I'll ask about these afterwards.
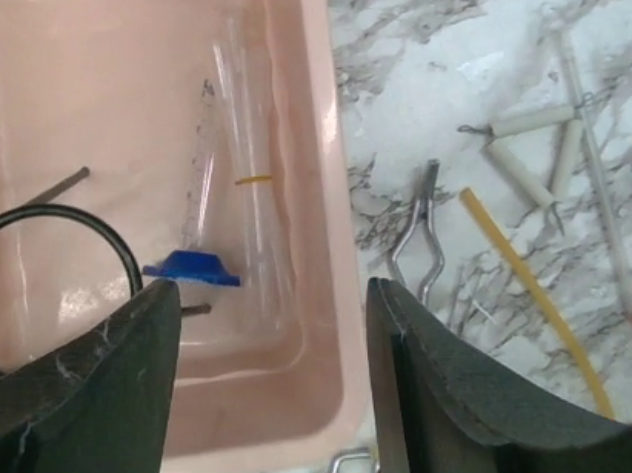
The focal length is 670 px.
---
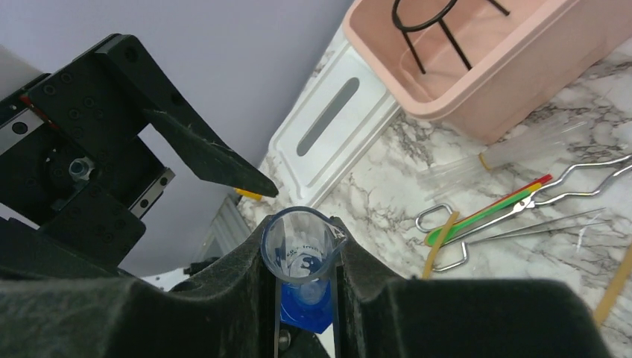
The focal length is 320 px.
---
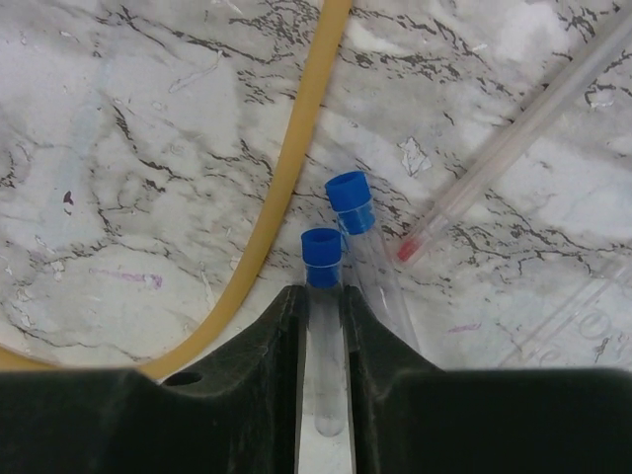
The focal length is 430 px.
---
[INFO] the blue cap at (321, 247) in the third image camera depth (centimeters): 13.7
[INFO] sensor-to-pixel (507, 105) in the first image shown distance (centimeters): 43.4
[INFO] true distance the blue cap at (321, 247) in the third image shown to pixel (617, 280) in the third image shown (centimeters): 10.2
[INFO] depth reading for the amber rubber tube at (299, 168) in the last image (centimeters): 13.2
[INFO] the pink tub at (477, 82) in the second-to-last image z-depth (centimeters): 24.9
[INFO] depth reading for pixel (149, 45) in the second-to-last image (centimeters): 55.1
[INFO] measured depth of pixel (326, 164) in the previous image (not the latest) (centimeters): 53.8
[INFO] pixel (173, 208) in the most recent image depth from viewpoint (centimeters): 14.5
